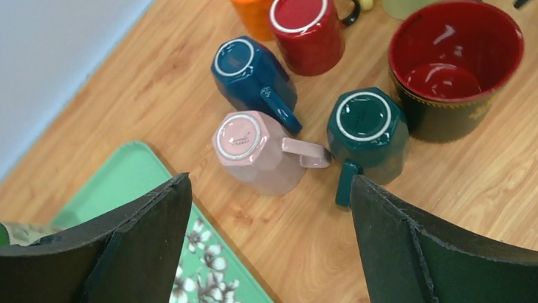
Prompt: Sliding the teal mug located at <367, 130> away from the pink mug located at <266, 158>? Push it right or left, as the camera sees it?
A: right
B: left
Response: A

Prompt: Assuming x increases rightward, does the teal mug located at <367, 130> have a smaller x-coordinate than the image's centre pixel?
A: yes
B: no
Response: B

